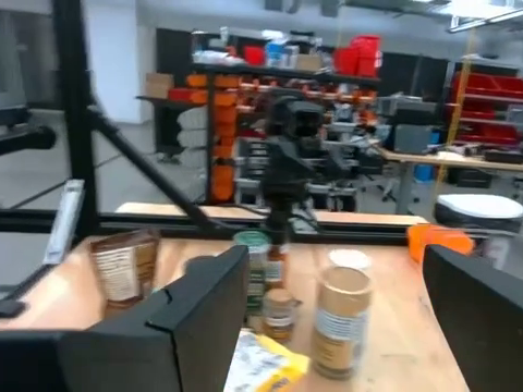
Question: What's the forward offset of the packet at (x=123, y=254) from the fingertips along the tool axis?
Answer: Something like 25.3 centimetres.

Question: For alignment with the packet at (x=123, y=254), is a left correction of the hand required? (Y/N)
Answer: Y.

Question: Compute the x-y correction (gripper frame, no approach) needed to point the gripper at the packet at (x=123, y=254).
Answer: Shift 21.1 centimetres to the left and 14.2 centimetres down.

